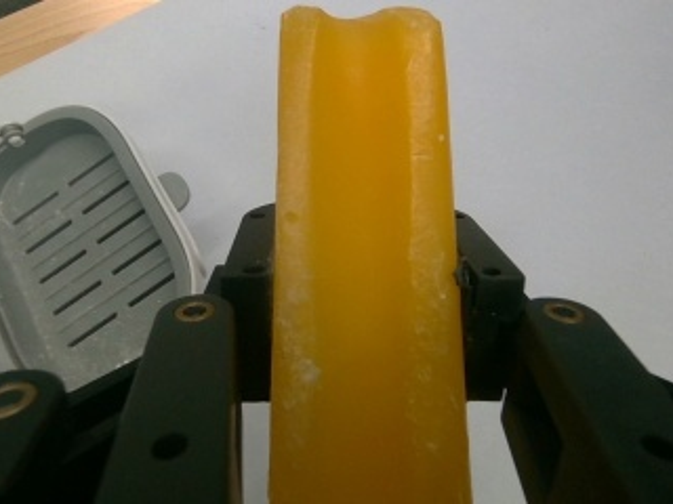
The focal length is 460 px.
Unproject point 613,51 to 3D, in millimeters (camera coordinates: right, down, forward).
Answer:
(177, -129, 295)

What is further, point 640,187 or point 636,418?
point 640,187

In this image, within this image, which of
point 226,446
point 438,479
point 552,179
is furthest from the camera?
point 552,179

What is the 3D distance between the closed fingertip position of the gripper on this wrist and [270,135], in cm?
16.8

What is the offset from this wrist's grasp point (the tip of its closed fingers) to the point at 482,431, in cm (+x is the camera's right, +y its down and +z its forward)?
(6.8, 9.0, 11.0)

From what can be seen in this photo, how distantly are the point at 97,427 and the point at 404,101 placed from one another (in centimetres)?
7.7

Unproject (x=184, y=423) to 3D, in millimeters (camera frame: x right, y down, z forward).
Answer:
(-18, 21, 54)

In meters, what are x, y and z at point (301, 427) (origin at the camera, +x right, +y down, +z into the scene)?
(-0.006, 0.029, 0.074)

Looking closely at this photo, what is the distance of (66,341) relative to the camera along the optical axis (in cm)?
18.9

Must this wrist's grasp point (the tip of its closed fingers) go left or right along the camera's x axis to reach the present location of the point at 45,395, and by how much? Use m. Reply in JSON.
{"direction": "left", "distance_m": 0.040}

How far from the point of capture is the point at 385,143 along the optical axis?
0.09m

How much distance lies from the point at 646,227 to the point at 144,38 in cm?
31.3

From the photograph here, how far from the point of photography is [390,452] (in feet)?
0.24

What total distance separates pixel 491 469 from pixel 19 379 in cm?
20.8

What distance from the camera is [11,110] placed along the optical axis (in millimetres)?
251

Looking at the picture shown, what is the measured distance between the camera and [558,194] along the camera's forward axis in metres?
0.26

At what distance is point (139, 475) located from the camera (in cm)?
4.7

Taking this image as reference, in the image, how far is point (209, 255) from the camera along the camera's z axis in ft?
0.77

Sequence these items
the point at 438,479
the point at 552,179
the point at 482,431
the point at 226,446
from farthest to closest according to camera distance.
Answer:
the point at 552,179 > the point at 482,431 > the point at 438,479 > the point at 226,446

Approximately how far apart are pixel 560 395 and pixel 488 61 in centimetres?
27.1

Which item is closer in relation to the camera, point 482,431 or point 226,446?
point 226,446

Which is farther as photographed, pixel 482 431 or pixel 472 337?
pixel 482 431

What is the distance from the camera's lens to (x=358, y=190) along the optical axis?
8.4 centimetres

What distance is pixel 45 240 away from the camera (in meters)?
0.20

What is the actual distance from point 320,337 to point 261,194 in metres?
0.18

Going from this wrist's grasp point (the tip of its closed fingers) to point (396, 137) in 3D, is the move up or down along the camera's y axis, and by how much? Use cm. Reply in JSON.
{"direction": "up", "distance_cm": 1.7}

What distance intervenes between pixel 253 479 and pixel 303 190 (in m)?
0.17
